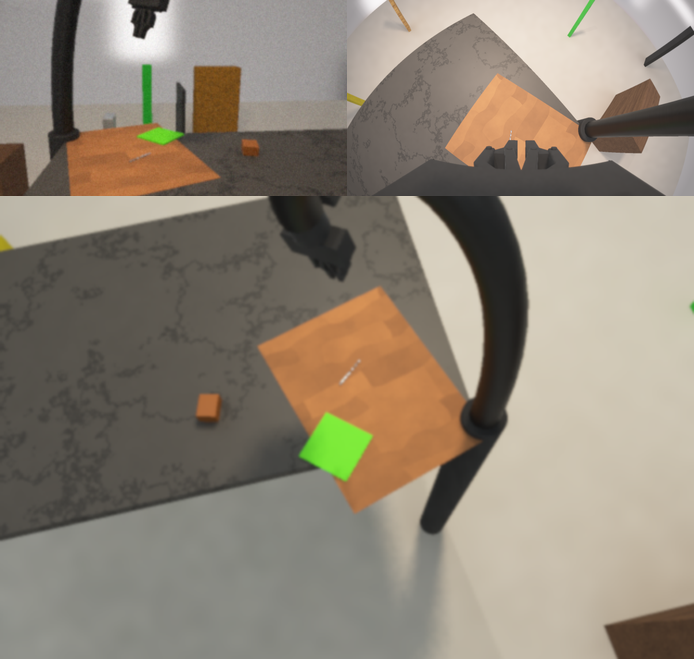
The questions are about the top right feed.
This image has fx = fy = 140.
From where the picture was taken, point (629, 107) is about 107.4 cm away.
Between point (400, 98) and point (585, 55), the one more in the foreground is point (400, 98).
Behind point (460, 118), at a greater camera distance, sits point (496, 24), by 126.9 cm.
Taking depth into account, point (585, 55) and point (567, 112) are 162.1 cm apart.
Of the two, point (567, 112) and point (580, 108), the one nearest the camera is point (567, 112).
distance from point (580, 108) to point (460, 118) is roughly 141.3 cm
